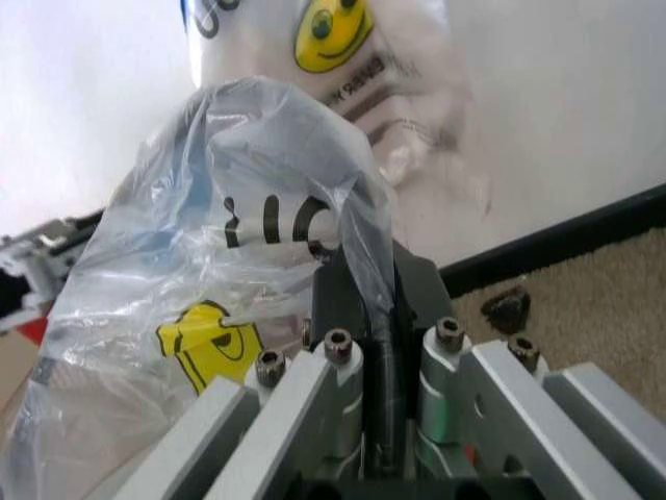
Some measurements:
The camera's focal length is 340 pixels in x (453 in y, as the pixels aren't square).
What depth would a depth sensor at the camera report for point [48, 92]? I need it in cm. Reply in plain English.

The depth is 47 cm.

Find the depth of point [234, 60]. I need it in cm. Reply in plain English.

That's 36 cm.

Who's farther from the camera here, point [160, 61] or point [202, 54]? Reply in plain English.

Point [160, 61].

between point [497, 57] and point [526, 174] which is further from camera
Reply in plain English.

Point [526, 174], it's more distant.

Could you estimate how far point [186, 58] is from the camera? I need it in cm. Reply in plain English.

That's 41 cm.

